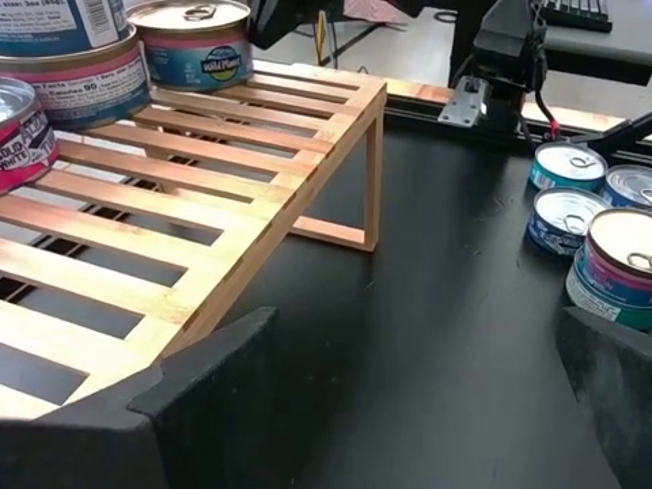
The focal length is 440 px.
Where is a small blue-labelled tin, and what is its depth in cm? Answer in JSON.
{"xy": [569, 165], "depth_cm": 53.2}
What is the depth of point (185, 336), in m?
0.165
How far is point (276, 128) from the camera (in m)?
0.286
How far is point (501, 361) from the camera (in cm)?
35.5
